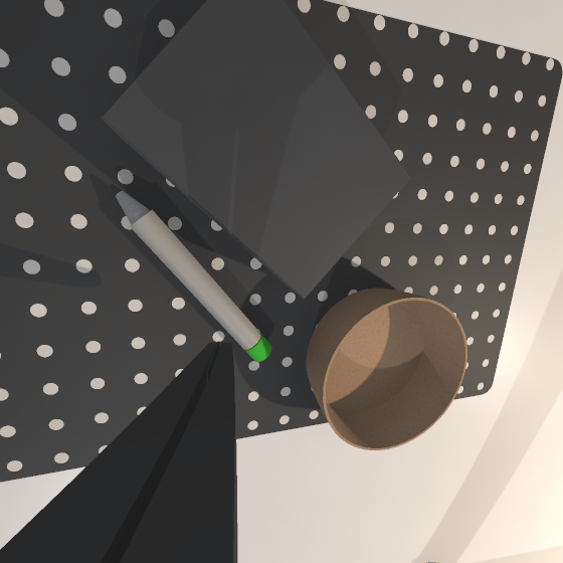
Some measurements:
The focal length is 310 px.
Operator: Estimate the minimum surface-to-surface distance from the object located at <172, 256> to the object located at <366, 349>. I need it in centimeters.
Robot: 3
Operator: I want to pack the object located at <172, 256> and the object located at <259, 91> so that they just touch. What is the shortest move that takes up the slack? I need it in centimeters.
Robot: 2
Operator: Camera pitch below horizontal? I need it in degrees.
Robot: 68
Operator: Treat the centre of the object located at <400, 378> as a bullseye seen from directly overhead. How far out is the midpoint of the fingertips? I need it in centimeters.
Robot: 13
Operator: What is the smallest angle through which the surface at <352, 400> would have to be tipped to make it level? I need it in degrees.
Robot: 0
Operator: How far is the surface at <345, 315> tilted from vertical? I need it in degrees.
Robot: 5
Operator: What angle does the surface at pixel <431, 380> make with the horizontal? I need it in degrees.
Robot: 84
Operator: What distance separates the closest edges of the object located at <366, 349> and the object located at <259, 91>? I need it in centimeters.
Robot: 4
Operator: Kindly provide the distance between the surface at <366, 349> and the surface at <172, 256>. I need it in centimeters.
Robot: 16
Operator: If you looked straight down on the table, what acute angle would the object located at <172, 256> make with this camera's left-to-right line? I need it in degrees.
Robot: 54
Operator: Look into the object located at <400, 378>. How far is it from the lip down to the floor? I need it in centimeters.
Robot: 4
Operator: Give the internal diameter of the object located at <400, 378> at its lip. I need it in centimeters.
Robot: 11
